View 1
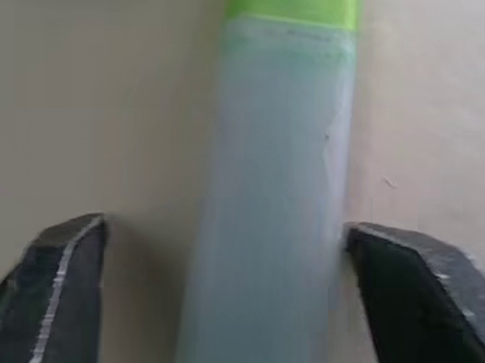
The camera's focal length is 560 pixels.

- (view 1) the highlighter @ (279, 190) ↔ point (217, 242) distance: 1.4 cm
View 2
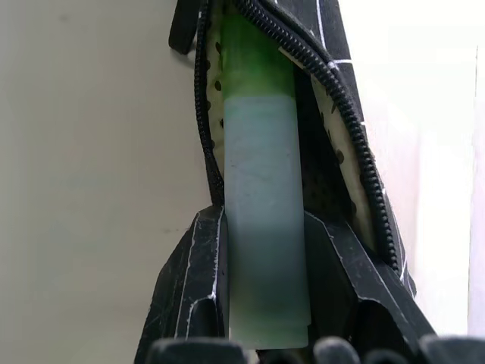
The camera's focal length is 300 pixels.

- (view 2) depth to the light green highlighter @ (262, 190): 8.3 cm
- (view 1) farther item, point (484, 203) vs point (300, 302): Point (484, 203)
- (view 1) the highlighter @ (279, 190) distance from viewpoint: 9.5 cm
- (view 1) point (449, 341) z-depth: 7.2 cm
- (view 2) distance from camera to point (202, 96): 9.6 cm
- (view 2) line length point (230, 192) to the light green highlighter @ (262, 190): 0.9 cm
